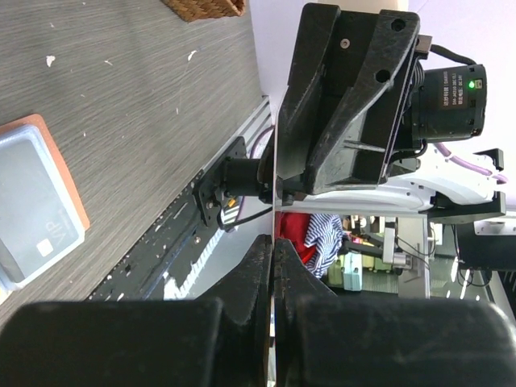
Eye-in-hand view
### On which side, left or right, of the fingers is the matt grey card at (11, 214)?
Should be left.

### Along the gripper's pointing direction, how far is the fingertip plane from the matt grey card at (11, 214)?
Still 5.4 centimeters.

